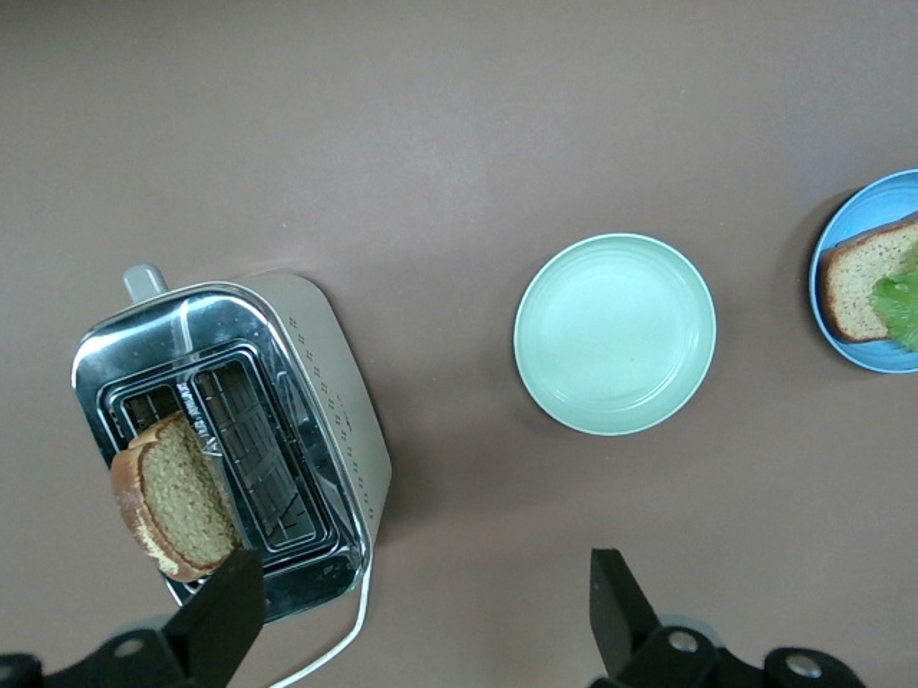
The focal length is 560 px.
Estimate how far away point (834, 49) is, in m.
0.519
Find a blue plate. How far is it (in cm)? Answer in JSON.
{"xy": [869, 354], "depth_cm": 56.2}
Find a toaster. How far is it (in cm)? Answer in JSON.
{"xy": [332, 416], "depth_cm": 40.5}
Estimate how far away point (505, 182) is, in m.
0.531
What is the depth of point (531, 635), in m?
0.620
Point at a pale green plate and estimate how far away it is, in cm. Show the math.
Pixel: (614, 333)
Edges: (541, 408), (688, 261)
Apparent span = √((688 - 541)² + (408 - 261)²) = 208 px
Physical span ≈ 19.9 cm
Distance = focal length · physical span / apparent span = 560 · 19.9 / 208 = 53.6 cm
